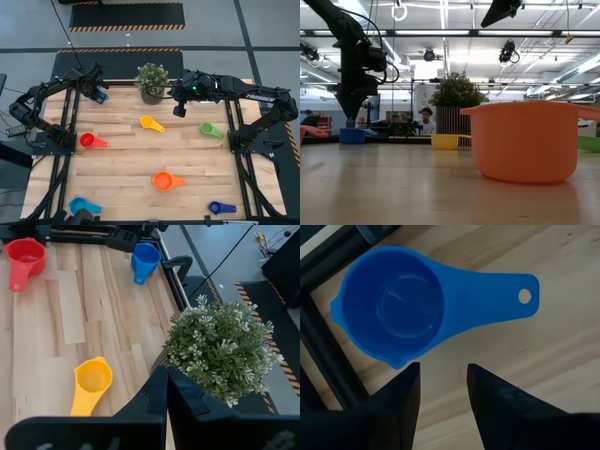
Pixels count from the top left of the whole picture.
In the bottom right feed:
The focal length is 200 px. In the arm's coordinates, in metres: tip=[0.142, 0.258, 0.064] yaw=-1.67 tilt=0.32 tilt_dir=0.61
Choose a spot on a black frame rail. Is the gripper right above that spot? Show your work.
Black frame rail: pixel (310, 343)
Spot straight below the gripper: (459, 352)
Gap right in the picture: about -0.138 m
Gap up in the picture: about 0.007 m
Picture right, in the arm's axes = (cos(yaw), sin(yaw)) = (cos(-1.67), sin(-1.67)) = (-0.099, -0.995)
Picture up, in the arm's axes = (-sin(yaw), cos(yaw)) = (0.995, -0.099)
Move = gap right * picture right + gap up * picture up = -0.138 * (-0.099, -0.995) + 0.007 * (0.995, -0.099) = (0.021, 0.137) m
New position = tip + move = (0.142, 0.258) + (0.021, 0.137) = (0.163, 0.395) m
Length of the move = sqrt(0.021^2 + 0.137^2) = 0.139 m
Lined up (within 0.02 m)? 0.139 >= 0.02, so no
